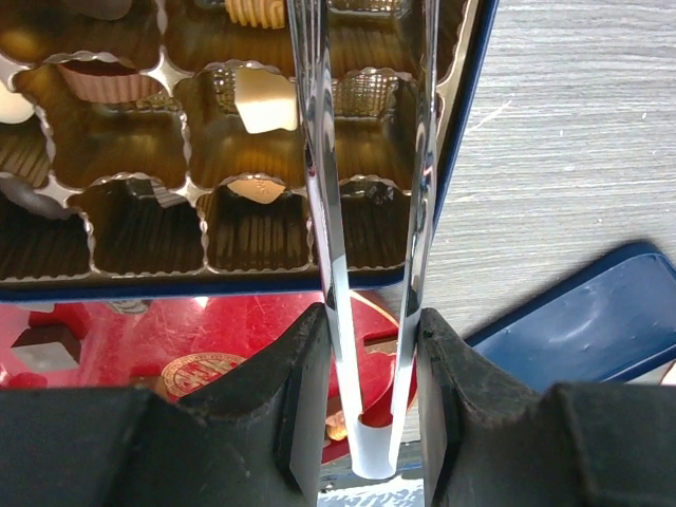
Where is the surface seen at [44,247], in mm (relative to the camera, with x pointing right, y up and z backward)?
(-121, 2, -199)

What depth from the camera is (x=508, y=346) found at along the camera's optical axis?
35.5 cm

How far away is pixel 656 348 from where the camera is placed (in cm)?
38.7

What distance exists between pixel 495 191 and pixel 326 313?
0.153 meters

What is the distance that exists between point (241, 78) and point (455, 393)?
13.0cm

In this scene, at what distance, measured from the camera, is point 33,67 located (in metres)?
0.134

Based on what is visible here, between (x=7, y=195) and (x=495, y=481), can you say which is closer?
(x=495, y=481)

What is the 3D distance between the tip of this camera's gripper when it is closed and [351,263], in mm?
57

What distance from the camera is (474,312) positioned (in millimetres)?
323

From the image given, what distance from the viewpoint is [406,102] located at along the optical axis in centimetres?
19.2

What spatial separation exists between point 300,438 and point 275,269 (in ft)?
0.407

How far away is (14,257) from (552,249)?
0.282m

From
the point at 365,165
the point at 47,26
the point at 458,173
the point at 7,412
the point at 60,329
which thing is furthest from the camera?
the point at 60,329

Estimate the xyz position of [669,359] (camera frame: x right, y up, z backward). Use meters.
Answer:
(0.305, -0.098, -0.391)

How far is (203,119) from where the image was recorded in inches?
7.17

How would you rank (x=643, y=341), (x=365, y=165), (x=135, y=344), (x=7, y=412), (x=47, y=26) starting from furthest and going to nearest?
(x=643, y=341) > (x=135, y=344) > (x=365, y=165) > (x=47, y=26) > (x=7, y=412)

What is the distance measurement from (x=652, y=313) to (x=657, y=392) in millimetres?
387

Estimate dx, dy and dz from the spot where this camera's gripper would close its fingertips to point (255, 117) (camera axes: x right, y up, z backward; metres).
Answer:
(-0.040, 0.066, -0.014)

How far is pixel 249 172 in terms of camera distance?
17.5 centimetres

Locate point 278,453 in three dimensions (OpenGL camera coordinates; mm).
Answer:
(-8, -28, -64)

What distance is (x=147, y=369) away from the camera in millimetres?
328

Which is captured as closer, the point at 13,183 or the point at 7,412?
the point at 7,412

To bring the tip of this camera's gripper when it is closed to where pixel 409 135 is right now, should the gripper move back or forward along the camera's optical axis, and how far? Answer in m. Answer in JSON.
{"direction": "forward", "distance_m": 0.043}

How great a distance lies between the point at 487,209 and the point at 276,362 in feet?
0.629

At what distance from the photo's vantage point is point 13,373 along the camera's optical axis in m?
0.317

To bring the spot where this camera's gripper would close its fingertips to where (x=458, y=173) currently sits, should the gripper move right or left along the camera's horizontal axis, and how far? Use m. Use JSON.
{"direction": "right", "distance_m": 0.052}
